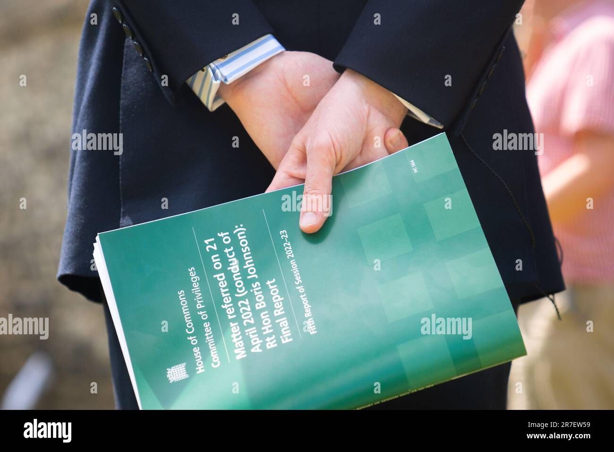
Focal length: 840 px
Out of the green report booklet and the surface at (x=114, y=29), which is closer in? The green report booklet.
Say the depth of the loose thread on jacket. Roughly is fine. 738 mm.
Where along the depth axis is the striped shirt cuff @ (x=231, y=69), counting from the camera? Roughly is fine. 695 mm.
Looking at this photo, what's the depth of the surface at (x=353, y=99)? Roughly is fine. 689 mm.
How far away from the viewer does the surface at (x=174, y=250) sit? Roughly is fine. 645 mm.
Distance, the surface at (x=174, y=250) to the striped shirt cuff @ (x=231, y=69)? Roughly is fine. 161 mm.
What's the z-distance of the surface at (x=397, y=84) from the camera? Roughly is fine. 686 mm.
